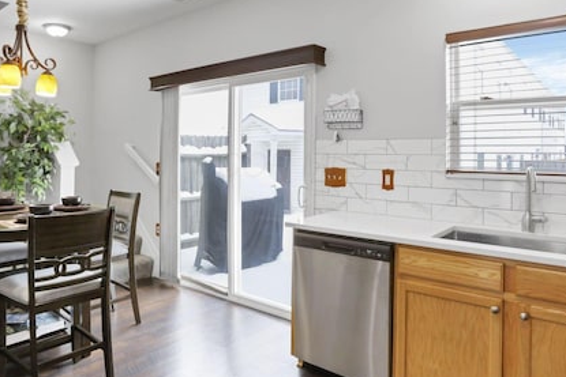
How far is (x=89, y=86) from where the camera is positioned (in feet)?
17.6

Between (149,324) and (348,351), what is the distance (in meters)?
1.64

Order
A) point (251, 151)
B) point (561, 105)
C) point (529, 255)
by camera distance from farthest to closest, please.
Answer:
1. point (251, 151)
2. point (561, 105)
3. point (529, 255)

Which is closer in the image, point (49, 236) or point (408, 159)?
point (49, 236)

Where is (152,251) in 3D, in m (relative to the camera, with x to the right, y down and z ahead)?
(-1.38, 0.65, 4.74)

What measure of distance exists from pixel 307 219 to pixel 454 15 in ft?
4.89

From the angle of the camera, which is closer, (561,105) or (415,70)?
(561,105)

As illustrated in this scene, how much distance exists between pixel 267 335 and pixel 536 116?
221 centimetres

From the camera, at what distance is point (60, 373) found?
8.78 feet

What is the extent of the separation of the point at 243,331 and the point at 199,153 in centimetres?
175

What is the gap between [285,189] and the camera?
356cm

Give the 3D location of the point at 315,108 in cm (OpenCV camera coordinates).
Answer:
(24, -59, 325)

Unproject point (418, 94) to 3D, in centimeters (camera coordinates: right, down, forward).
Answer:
(84, -59, 274)

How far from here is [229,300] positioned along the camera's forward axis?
3935 millimetres

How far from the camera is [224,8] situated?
384cm

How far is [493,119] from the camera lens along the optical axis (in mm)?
2524

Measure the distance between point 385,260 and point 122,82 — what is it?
3912mm

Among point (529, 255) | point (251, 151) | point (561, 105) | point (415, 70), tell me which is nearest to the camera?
point (529, 255)

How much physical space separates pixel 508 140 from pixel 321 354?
1593 mm

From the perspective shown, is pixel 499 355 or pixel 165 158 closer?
pixel 499 355

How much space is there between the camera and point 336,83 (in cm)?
313

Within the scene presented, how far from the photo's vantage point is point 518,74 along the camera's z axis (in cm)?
242

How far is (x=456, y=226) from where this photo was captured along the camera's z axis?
8.27 feet
